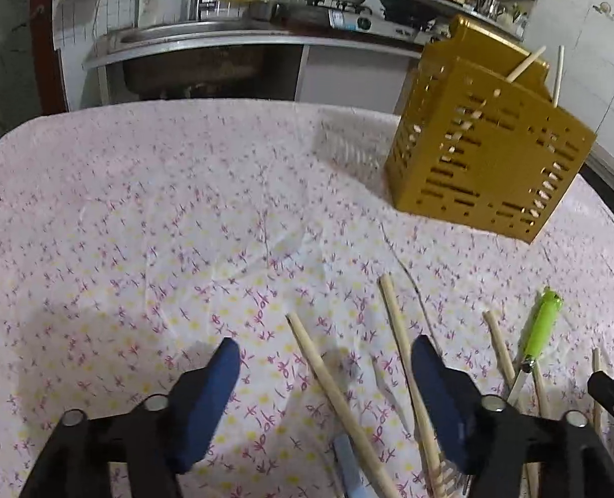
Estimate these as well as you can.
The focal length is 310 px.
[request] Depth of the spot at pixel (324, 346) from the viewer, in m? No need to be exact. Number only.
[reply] 0.15
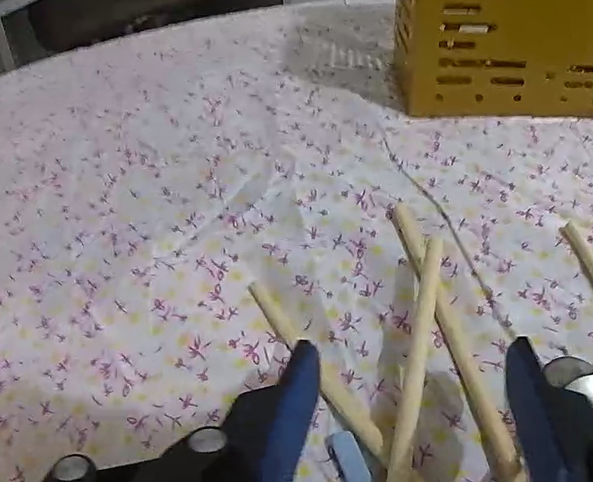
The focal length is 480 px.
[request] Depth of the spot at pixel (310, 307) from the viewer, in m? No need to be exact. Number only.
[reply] 0.17
